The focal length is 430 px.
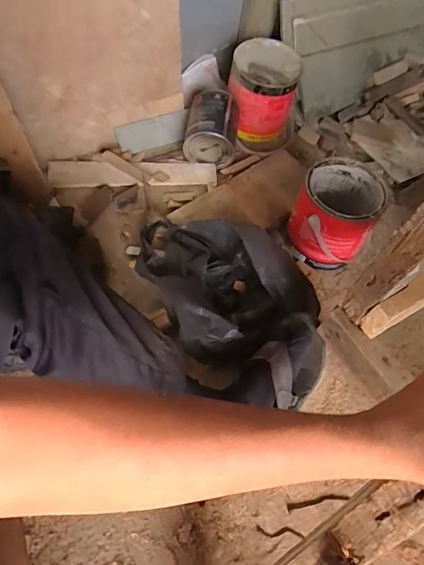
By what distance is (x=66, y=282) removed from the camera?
19.51 inches

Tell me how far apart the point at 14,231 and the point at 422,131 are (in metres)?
1.030

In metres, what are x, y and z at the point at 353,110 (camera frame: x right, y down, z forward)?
(0.360, -0.437, 1.083)

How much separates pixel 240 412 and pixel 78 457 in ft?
0.337

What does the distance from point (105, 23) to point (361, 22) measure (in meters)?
0.631

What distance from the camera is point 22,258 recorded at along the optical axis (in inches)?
17.96

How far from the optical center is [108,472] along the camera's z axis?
0.236m

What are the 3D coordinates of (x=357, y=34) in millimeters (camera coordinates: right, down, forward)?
(355, -607, 1042)

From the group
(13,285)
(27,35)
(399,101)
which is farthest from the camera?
(399,101)

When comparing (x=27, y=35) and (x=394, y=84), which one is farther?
(x=394, y=84)

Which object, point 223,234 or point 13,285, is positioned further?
point 223,234

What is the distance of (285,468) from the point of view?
0.272m

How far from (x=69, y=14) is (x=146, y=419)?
30.73 inches

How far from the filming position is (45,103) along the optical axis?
83.5cm

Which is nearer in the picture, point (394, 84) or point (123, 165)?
point (123, 165)

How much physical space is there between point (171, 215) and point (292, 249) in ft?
0.822

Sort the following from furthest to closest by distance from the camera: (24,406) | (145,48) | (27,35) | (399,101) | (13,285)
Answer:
(399,101), (145,48), (27,35), (13,285), (24,406)

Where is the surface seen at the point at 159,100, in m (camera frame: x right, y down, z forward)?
(-0.116, -0.400, 0.936)

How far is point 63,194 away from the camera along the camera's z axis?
88.1 centimetres

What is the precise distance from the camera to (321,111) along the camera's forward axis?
106.4 centimetres

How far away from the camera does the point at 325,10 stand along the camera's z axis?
0.986 meters

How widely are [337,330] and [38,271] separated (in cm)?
38.3

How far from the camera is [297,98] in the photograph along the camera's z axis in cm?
106.5
